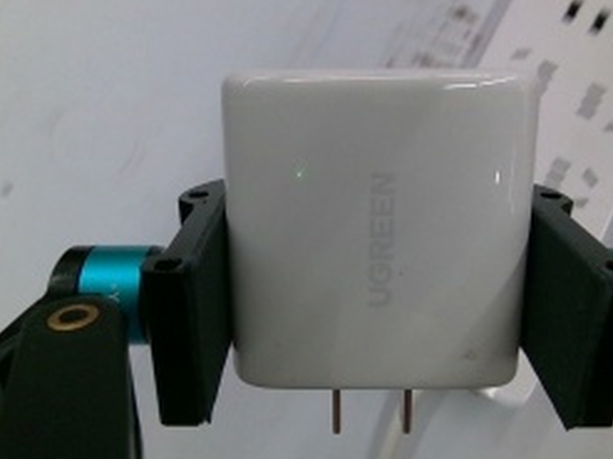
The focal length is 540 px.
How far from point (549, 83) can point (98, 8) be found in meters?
0.26

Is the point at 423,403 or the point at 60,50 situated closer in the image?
the point at 423,403

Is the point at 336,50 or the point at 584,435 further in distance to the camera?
the point at 336,50

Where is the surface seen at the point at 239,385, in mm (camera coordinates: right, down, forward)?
(-33, 77, 268)

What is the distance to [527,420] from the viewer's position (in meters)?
0.26

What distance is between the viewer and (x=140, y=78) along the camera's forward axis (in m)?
0.31

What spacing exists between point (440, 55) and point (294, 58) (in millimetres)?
83

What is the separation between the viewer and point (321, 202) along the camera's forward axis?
0.09 metres

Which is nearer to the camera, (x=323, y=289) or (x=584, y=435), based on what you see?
(x=323, y=289)

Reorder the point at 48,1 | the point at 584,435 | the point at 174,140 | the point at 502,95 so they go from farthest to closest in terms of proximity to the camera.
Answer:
1. the point at 48,1
2. the point at 174,140
3. the point at 584,435
4. the point at 502,95

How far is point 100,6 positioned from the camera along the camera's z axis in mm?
317

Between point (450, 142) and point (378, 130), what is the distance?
0.037 feet

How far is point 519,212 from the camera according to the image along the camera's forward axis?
85mm

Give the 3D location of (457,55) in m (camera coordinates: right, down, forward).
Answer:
(0.085, -0.098, 0.298)

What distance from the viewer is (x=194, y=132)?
29.7cm

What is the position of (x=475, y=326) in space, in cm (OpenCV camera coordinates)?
(2.8, 1.6, 9.0)

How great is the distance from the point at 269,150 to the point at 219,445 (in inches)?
8.53

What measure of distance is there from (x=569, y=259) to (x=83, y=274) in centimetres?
7.3

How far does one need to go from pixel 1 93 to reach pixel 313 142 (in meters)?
0.29

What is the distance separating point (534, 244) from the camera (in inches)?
3.48

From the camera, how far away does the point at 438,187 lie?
83mm

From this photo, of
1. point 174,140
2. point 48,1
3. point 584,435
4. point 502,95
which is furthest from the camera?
point 48,1

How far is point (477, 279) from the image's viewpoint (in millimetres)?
87
